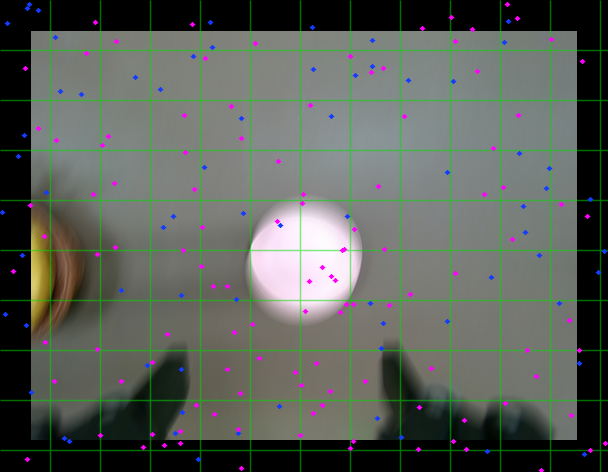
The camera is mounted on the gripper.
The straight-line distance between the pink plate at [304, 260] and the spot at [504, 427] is 510 millimeters.
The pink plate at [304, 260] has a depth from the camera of 597 millimeters.
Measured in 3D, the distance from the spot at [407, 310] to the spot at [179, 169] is 492 millimeters.
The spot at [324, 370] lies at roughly 640 millimeters from the camera.
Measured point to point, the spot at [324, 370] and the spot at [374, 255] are 246 millimeters apart.
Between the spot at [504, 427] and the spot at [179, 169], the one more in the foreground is the spot at [504, 427].
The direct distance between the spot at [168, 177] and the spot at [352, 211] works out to 333 millimeters.
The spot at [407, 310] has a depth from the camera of 620 millimeters.
